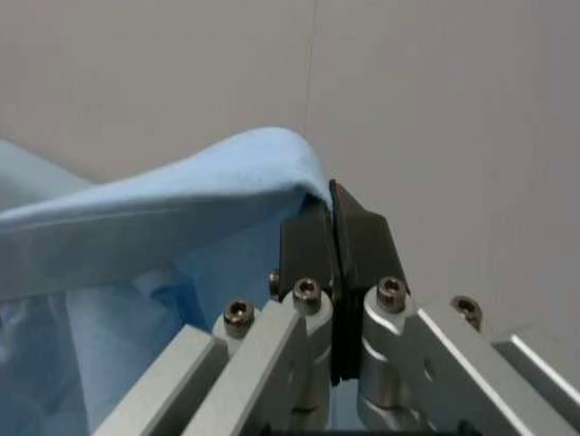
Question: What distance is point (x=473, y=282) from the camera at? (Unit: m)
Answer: From the lens, point (x=473, y=282) is about 0.541 m away.

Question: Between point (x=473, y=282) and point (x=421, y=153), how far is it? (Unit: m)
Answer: The Euclidean distance from point (x=421, y=153) to point (x=473, y=282) measures 0.175 m.

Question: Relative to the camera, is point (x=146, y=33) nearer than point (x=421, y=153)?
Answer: no

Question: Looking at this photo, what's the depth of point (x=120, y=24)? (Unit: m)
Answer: From the viewpoint of this photo, point (x=120, y=24) is 0.817 m away.

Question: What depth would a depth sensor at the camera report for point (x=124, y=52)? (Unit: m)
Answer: Point (x=124, y=52) lies at roughly 0.830 m from the camera.

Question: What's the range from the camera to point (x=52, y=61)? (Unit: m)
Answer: From where the picture was taken, point (x=52, y=61) is about 0.977 m away.

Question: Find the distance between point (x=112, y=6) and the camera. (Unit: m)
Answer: The camera sees point (x=112, y=6) at a depth of 0.819 m.

